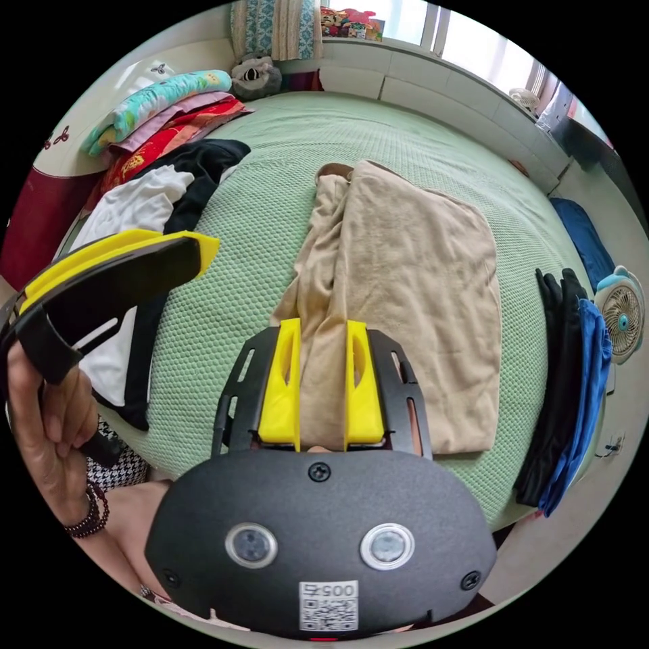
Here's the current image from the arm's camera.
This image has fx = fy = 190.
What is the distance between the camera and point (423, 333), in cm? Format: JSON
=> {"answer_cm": 17.1}
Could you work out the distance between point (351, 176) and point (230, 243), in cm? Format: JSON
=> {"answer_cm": 17.4}
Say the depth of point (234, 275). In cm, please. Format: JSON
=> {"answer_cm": 18.1}
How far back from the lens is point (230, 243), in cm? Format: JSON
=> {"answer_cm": 18.8}
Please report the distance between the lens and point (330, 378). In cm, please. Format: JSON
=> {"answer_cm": 14.9}
